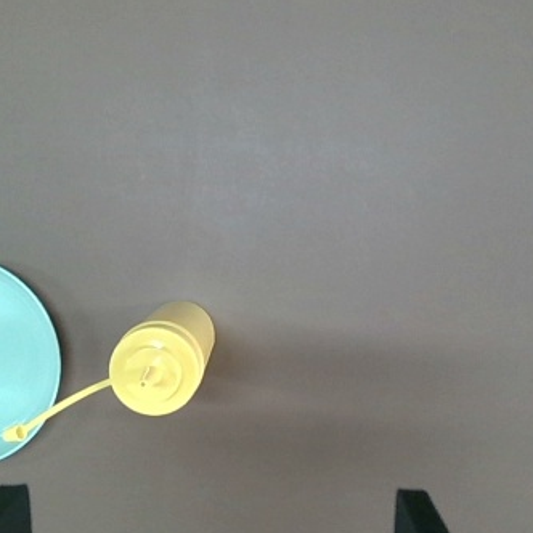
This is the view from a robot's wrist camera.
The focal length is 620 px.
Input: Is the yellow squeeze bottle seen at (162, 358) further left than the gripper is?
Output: Yes
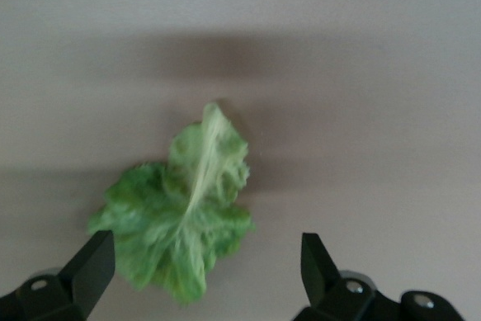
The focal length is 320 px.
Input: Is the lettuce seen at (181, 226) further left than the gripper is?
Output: Yes
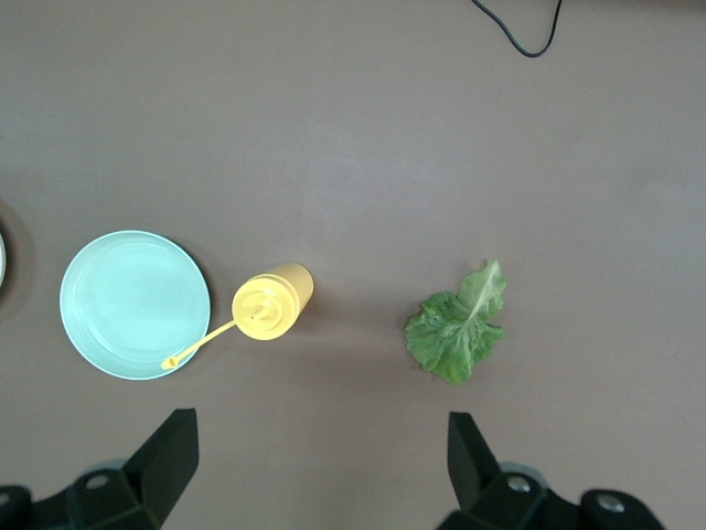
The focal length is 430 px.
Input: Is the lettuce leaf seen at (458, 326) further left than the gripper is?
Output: No
